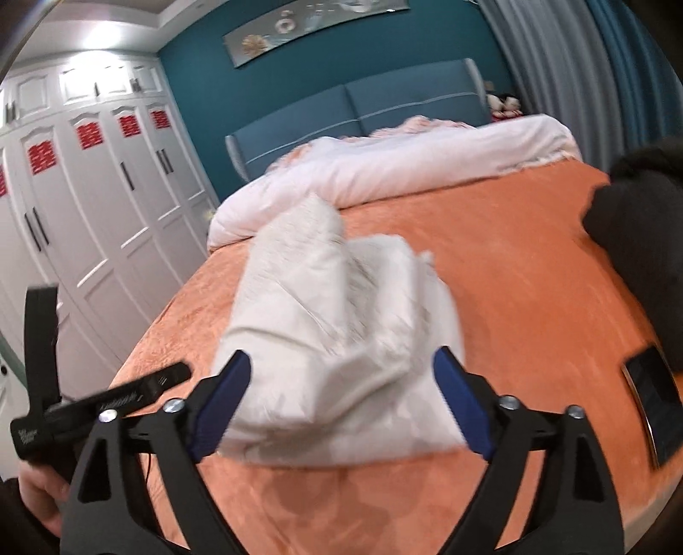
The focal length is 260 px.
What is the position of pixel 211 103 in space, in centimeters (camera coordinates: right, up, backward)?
(-106.6, 143.4, -160.4)

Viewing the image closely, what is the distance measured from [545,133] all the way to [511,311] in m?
0.941

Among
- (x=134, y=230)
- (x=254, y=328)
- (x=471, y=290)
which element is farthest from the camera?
(x=134, y=230)

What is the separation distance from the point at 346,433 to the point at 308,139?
71.21 inches

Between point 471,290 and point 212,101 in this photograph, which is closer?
point 471,290

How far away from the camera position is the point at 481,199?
64.3cm

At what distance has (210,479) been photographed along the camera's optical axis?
23.8 cm

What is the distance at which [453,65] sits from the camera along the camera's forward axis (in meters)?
1.237

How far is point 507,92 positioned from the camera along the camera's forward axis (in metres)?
1.357

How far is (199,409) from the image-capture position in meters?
0.072

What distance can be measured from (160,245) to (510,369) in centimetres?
189.2

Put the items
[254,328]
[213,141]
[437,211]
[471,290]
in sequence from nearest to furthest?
[254,328] < [471,290] < [437,211] < [213,141]

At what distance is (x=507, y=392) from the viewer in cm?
22.6

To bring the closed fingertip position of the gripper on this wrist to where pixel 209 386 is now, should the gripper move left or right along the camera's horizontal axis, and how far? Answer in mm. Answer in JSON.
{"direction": "left", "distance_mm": 52}

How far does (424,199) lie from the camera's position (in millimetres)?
779

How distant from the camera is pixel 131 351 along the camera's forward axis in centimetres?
107.5

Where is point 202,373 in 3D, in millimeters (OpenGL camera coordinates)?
(-275, -187, -444)

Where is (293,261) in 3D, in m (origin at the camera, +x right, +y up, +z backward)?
(-0.051, 0.018, -0.273)

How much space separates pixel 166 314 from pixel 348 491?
0.834 meters

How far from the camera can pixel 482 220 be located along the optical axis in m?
0.550

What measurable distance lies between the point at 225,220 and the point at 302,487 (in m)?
1.133

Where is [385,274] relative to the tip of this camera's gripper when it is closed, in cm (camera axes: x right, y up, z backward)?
(4.7, 4.1, -15.5)

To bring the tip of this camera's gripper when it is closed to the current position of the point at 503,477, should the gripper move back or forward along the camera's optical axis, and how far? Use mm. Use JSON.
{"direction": "back", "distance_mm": 87}

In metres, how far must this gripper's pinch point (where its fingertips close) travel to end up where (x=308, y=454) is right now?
0.163

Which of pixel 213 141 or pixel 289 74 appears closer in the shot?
pixel 289 74

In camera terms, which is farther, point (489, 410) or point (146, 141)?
point (146, 141)

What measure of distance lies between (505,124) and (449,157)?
0.326 metres
